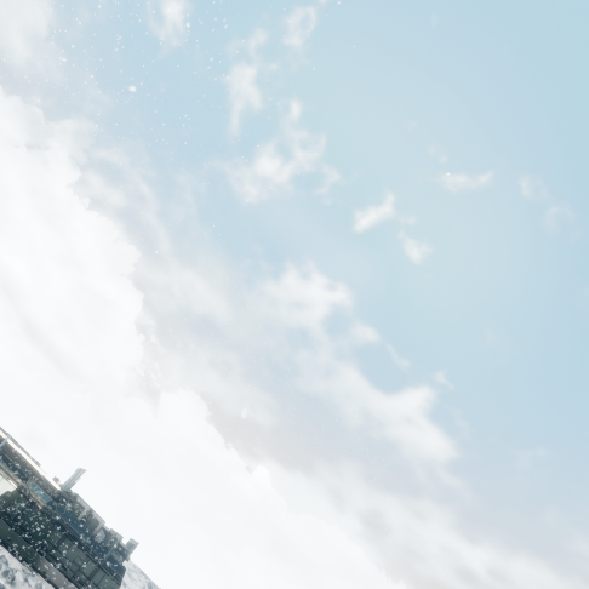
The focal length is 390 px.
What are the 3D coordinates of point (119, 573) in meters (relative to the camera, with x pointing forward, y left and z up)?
(31.19, 14.19, -22.13)

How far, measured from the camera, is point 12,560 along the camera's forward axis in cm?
2598

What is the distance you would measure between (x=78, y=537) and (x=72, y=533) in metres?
0.58

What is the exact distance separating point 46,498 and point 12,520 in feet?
8.36

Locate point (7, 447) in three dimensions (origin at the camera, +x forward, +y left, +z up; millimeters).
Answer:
(29990, 23182, -12179)

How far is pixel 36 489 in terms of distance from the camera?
29330mm

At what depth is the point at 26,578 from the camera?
79.4 ft

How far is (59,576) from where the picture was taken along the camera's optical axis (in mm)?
28245

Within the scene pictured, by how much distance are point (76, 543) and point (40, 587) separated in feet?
14.8

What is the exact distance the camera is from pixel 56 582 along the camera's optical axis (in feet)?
92.0

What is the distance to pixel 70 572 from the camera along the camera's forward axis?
2872 centimetres

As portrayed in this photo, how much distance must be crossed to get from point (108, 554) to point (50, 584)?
411 cm

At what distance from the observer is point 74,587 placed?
1128 inches

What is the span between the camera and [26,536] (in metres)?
27.5

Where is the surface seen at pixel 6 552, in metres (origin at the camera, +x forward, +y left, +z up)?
(26.29, 20.10, -17.73)

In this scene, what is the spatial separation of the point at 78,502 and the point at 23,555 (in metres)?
4.90

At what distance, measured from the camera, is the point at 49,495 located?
30.6 metres
